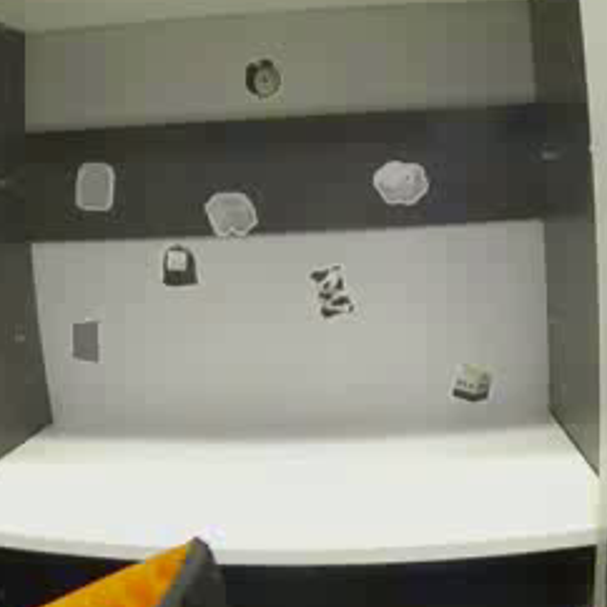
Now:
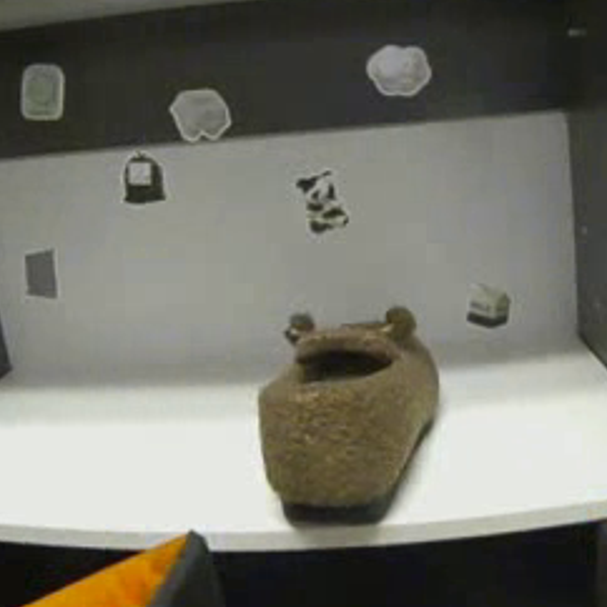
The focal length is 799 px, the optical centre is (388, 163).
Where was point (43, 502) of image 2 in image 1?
[81, 523]
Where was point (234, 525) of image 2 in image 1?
[241, 546]
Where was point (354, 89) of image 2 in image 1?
[363, 196]
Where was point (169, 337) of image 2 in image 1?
[193, 398]
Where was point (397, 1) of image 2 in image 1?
[401, 123]
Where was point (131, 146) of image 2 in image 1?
[170, 237]
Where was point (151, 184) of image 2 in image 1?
[186, 270]
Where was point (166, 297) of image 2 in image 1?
[194, 365]
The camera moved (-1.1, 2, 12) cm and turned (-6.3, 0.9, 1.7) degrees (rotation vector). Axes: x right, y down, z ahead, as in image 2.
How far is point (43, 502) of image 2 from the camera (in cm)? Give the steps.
Match in image 1: (81, 523)
Lens distortion: too large to triangulate
Estimated depth ≈ 41.5 cm
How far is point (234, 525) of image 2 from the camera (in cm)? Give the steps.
Match in image 1: (241, 546)
Lens distortion: too large to triangulate
Estimated depth ≈ 39.3 cm
